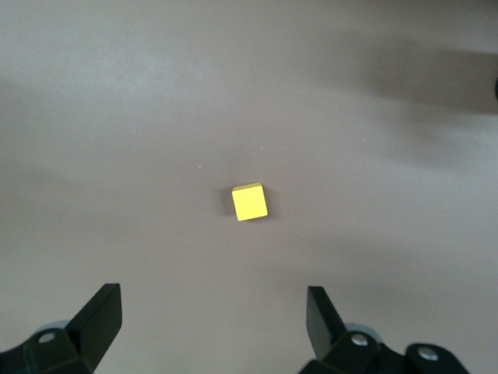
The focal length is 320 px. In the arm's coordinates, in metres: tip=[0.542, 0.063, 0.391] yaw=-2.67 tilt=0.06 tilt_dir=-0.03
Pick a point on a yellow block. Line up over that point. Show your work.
Yellow block: at (249, 198)
Spot straight below the gripper: (240, 196)
Gap right in the image ≈ 0.013 m
Gap up in the image ≈ -0.002 m
Image right, in the arm's axes = (cos(yaw), sin(yaw)) = (cos(-2.67), sin(-2.67)) = (-0.891, -0.454)
Image up, in the arm's axes = (-sin(yaw), cos(yaw)) = (0.454, -0.891)
Move = gap right × image right + gap up × image up = 0.013 × (-0.891, -0.454) + (-0.002) × (0.454, -0.891) = (-0.012, -0.004) m
New position = tip + move = (0.542, 0.063) + (-0.012, -0.004) = (0.530, 0.059) m
Length of the move = √((-0.012)² + (-0.004)²) = 0.013 m
Lined up before the move (within 0.02 m)? 0.013 < 0.02, so yes
